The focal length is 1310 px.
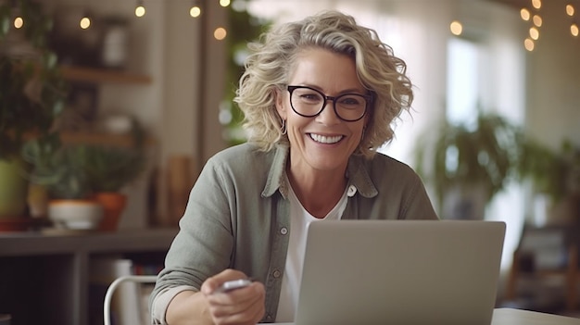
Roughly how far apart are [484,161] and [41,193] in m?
6.31

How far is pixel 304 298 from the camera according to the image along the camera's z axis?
222 cm

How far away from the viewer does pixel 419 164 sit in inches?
404

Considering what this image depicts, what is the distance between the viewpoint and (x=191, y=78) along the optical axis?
7.27m

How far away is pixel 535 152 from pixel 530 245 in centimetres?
93

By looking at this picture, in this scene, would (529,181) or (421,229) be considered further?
(529,181)

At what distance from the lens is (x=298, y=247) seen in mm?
3118

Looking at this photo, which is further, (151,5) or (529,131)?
(529,131)

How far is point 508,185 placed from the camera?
1103 cm

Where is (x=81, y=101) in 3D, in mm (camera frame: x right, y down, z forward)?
(-1051, -307, 6589)

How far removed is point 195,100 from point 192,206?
4.33m

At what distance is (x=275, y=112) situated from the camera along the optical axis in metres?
3.27

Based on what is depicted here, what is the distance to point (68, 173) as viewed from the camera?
189 inches

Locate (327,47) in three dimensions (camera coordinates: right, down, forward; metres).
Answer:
(0.09, -0.27, 3.03)

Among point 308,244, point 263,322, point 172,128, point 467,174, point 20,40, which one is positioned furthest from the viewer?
point 467,174

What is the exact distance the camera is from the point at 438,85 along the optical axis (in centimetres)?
1050

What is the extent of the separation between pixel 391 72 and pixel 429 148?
23.9ft

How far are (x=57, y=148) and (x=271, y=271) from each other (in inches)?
72.7

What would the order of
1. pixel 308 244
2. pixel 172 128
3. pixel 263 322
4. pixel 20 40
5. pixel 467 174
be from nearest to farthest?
pixel 308 244 → pixel 263 322 → pixel 20 40 → pixel 172 128 → pixel 467 174

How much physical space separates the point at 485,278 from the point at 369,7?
707cm

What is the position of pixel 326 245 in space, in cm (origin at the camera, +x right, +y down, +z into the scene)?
(6, 14, 219)

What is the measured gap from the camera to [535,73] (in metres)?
12.3
